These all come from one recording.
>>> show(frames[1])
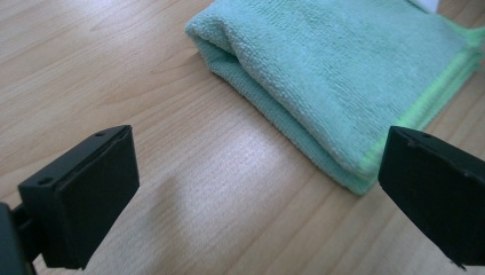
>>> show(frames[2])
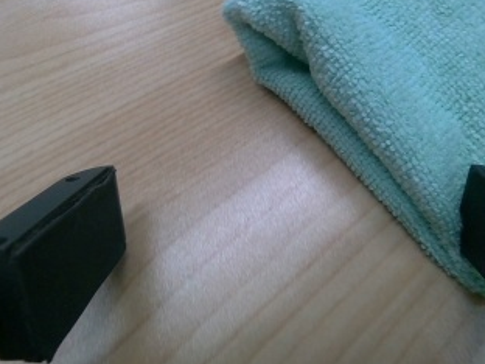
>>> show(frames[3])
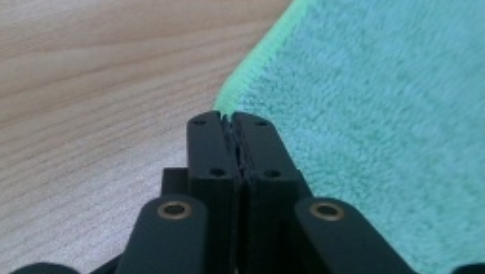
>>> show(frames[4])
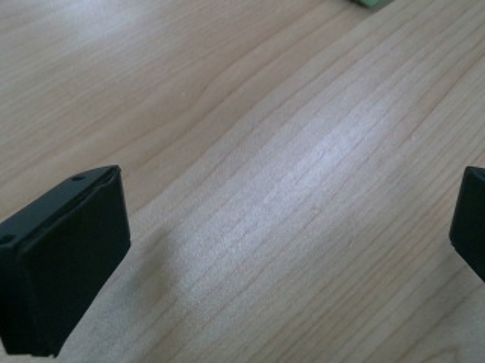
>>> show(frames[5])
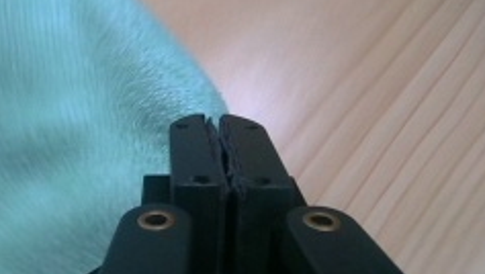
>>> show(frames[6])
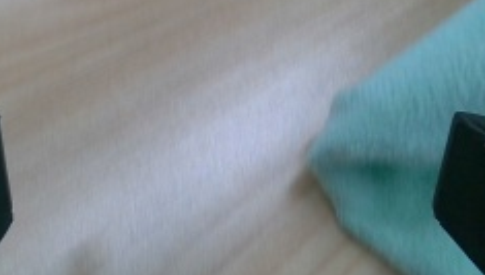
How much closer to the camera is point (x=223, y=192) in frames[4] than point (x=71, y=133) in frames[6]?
2.9 centimetres
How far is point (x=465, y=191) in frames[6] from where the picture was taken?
8.1 centimetres
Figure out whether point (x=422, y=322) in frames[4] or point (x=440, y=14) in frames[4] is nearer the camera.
Point (x=422, y=322) in frames[4]
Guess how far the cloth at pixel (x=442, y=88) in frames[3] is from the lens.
15.2 centimetres
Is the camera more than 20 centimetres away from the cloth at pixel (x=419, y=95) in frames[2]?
No
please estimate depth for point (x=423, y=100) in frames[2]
9.0 centimetres
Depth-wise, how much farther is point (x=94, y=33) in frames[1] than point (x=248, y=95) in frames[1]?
2.5 centimetres
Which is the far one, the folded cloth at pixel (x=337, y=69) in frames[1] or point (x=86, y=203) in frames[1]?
The folded cloth at pixel (x=337, y=69) in frames[1]
